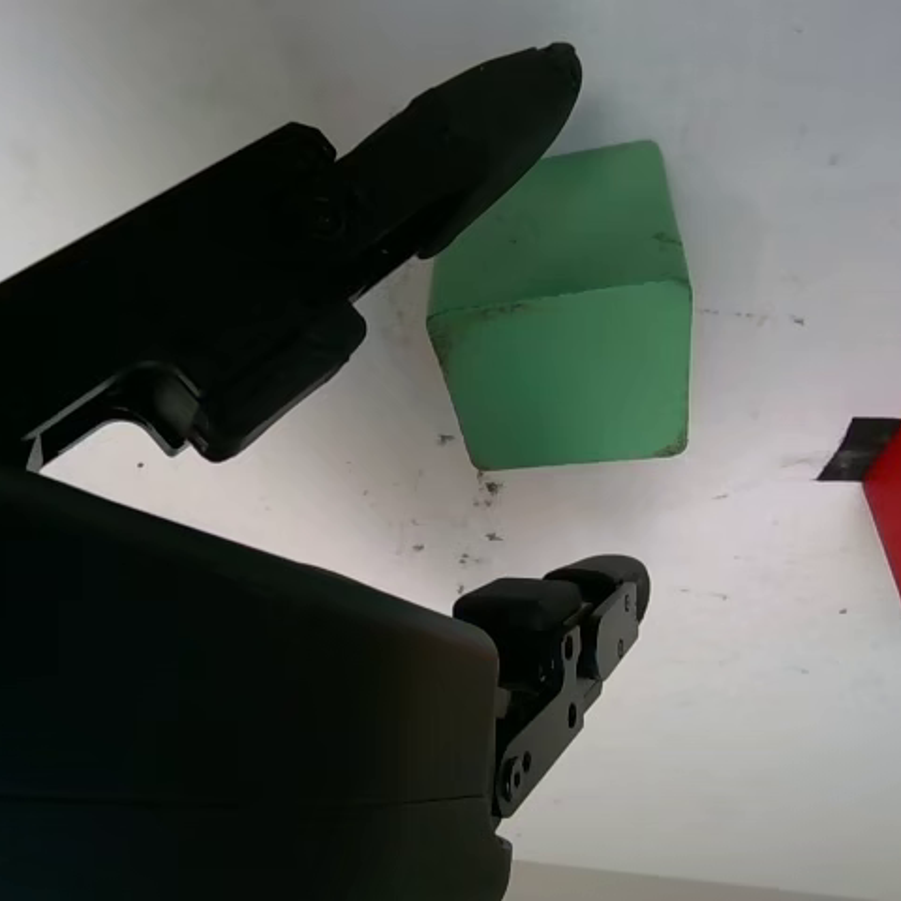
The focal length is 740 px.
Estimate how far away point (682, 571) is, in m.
0.276
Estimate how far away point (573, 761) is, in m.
0.451
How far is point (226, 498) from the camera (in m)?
0.271
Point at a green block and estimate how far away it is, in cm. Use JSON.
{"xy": [569, 310], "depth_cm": 12.8}
